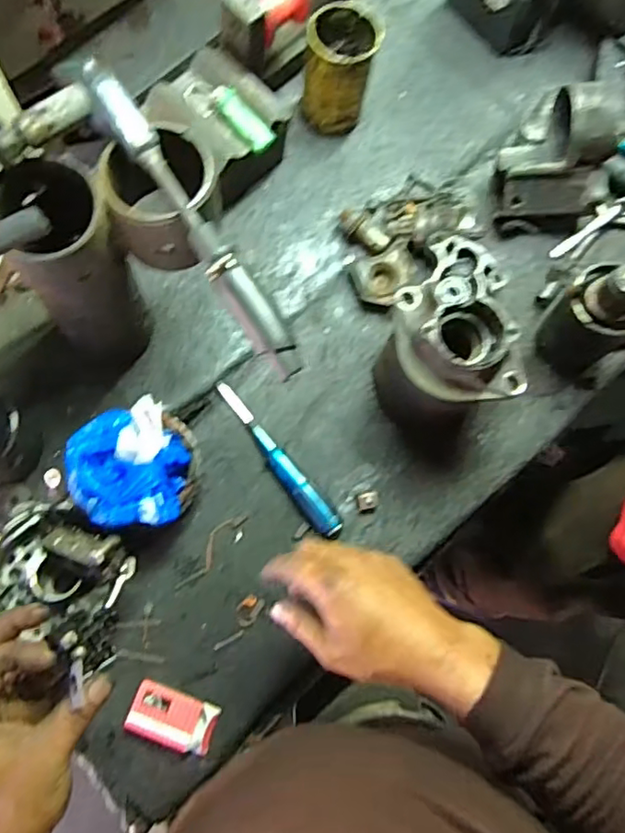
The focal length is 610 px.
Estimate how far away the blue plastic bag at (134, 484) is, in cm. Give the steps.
Edges: (63, 463), (193, 463)
Actual size across the view ≈ 12.2 cm
Size in pixels = 193 - 63 = 130 px
Depth = focal length × actual size / size in pixels = 610 × 12.2 / 130 = 57.2 cm
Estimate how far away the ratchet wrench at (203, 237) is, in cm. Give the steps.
Edges: (81, 65), (299, 371)
Actual size across the view ≈ 27.3 cm
Size in pixels = √((299 - 81)² + (371 - 65)²) = 376 px
Depth = focal length × actual size / size in pixels = 610 × 27.3 / 376 = 44.3 cm
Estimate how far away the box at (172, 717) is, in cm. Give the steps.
Edges: (131, 702), (212, 734)
Actual size across the view ≈ 8.3 cm
Size in pixels = √((212 - 131)² + (734 - 702)²) = 87 px
Depth = focal length × actual size / size in pixels = 610 × 8.3 / 87 = 58.2 cm
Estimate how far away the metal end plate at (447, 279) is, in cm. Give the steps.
Edges: (394, 295), (506, 281)
Actual size across the view ≈ 10.0 cm
Size in pixels = √((506 - 394)² + (295 - 281)²) = 113 px
Depth = focal length × actual size / size in pixels = 610 × 10.0 / 113 = 54.0 cm
